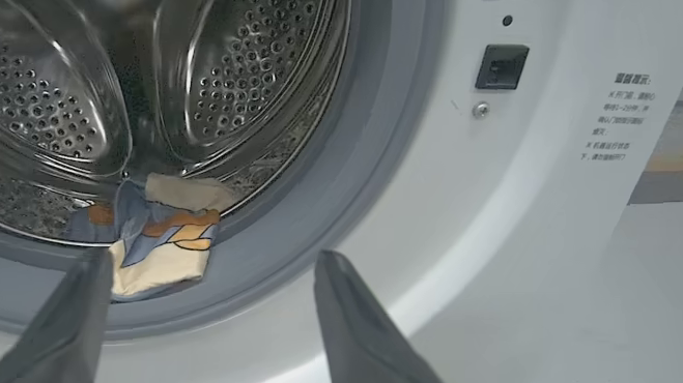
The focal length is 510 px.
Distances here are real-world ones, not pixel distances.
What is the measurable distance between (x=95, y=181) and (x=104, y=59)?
0.167m

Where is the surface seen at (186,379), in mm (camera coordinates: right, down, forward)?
(-102, 126, 323)

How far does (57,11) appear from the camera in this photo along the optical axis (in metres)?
0.500

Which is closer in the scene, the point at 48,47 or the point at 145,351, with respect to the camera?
the point at 145,351

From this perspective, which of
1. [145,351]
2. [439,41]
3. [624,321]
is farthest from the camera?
[624,321]

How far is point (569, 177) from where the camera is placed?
0.300 m

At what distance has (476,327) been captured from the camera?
13.59 inches

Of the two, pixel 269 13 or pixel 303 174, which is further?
pixel 269 13

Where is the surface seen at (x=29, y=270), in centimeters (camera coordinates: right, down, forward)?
(-19.1, 5.0, 28.4)

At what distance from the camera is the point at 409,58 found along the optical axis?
251 mm

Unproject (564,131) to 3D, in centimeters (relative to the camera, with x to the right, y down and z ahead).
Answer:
(11.0, -2.9, 28.6)

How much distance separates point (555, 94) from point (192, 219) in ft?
0.747

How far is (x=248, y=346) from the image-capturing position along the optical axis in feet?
1.065

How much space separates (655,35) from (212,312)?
266 millimetres

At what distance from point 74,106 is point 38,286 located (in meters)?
0.358

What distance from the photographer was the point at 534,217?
0.308 meters

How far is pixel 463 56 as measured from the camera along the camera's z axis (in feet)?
0.865

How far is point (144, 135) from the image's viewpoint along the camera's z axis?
1.994 ft

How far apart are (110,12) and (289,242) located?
1.251ft

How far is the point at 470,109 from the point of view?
0.280 meters

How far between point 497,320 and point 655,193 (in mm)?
1151

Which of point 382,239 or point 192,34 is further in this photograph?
point 192,34

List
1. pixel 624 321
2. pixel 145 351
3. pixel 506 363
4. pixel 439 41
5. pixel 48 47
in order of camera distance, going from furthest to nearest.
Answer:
1. pixel 624 321
2. pixel 48 47
3. pixel 506 363
4. pixel 145 351
5. pixel 439 41
